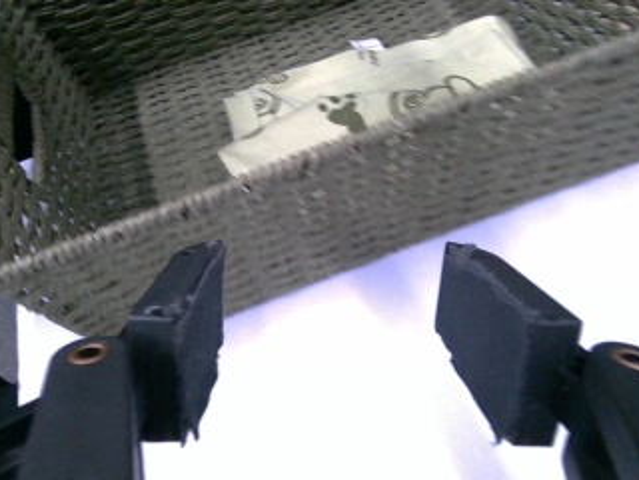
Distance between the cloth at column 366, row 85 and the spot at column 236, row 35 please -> 14.7 cm
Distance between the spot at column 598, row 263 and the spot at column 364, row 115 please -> 17.9 cm
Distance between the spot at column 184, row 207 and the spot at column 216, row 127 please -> 20.1 cm
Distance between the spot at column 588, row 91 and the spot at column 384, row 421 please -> 19.3 cm
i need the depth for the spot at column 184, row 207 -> 17.6 cm
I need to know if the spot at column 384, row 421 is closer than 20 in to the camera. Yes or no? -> Yes
